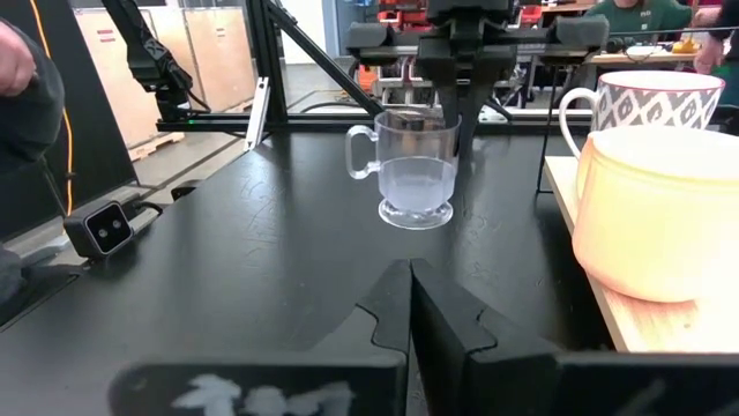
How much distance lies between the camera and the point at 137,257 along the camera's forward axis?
354mm

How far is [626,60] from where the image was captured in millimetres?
1397

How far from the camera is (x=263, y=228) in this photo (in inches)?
15.35

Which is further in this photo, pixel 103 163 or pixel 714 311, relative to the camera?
pixel 103 163

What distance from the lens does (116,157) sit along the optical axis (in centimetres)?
206.6

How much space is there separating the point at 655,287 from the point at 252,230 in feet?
1.09

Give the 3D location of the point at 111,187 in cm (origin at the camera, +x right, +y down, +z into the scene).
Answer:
(-144.0, -13.2, 206.7)

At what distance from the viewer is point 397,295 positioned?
8.1cm

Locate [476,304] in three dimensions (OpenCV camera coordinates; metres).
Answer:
(0.021, 0.019, 0.076)

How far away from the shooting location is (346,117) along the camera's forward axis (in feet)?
2.17

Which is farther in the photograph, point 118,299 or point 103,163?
point 103,163

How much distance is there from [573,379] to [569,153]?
560mm

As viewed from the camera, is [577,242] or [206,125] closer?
[577,242]

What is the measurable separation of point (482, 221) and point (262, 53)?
45.9cm

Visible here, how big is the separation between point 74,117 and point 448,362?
94.75 inches

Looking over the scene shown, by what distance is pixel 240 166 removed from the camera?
1.761ft

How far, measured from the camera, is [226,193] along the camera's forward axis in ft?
1.52

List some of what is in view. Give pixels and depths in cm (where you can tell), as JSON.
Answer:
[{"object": "white patterned mug", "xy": [658, 98], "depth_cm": 25.1}, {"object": "orange-yellow mug", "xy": [664, 220], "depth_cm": 18.5}, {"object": "clear glass cup", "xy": [413, 173]}]
